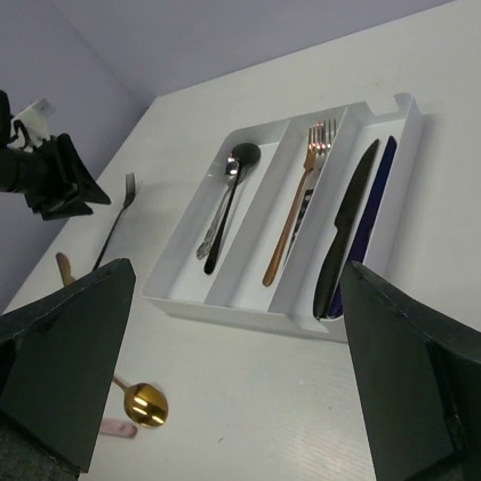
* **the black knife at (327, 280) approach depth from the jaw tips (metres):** 0.132
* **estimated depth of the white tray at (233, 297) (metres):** 0.461
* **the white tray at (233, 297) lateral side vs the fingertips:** left
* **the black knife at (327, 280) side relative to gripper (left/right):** right
